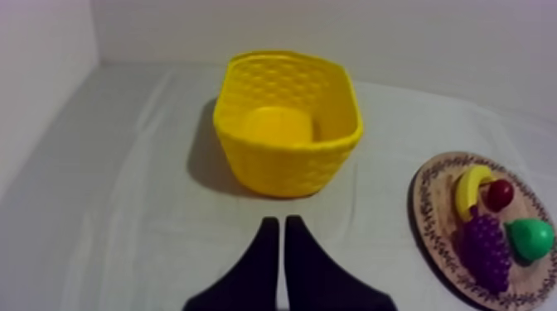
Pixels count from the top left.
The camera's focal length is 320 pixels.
> I'd like to know the width of the yellow basket at (x=287, y=117).
a: 19cm
b: 10cm
a
> Say how far the small red fruit at (x=501, y=190) is from the yellow basket at (x=287, y=117).
a: 41cm
b: 16cm
c: 10cm
d: 26cm
a
> What depth would a depth sensor at the camera report for the small red fruit at (x=501, y=190)?
a: 45cm
b: 76cm
a
